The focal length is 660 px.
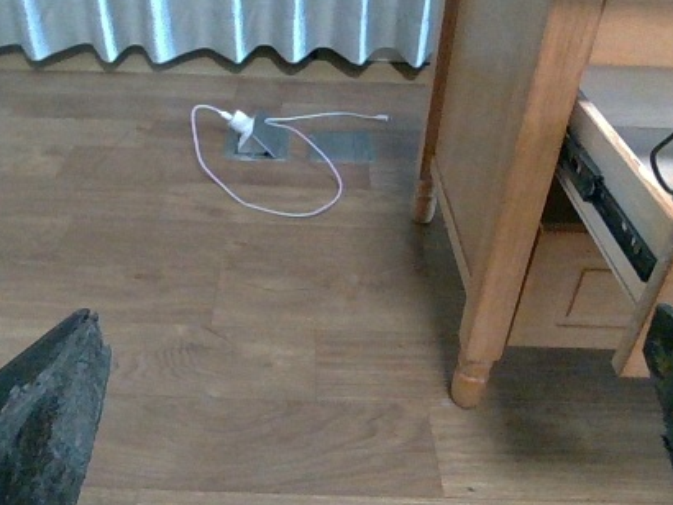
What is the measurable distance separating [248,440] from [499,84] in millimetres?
446

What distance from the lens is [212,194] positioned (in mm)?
1085

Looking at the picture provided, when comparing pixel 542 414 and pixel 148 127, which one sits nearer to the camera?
pixel 542 414

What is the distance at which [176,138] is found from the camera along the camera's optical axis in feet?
4.015

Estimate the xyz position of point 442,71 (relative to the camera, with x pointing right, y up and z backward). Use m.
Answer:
(0.143, 0.245, -0.878)

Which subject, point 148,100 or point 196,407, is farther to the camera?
point 148,100

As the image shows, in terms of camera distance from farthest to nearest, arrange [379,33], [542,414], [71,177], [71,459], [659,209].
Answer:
[379,33], [71,177], [542,414], [659,209], [71,459]

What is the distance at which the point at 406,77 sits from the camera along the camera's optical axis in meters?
1.523

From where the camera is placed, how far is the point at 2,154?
44.80 inches

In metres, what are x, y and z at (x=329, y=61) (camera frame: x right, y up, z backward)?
(-0.019, 0.467, -1.572)

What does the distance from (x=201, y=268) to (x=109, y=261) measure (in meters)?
0.134

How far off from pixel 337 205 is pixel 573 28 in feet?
2.118

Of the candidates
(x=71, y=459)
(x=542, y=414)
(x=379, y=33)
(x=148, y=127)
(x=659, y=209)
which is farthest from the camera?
(x=379, y=33)

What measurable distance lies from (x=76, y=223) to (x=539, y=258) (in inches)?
27.80

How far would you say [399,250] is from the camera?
0.997 m

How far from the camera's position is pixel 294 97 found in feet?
4.608

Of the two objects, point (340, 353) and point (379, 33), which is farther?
point (379, 33)

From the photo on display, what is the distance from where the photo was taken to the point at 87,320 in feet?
0.310

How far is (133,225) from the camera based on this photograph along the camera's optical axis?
1.001 metres

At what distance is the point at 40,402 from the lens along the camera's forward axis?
0.080m

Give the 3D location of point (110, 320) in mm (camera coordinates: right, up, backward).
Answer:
(-293, -88, -843)

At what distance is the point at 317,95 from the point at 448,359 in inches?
30.79

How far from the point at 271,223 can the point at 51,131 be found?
1.690 ft
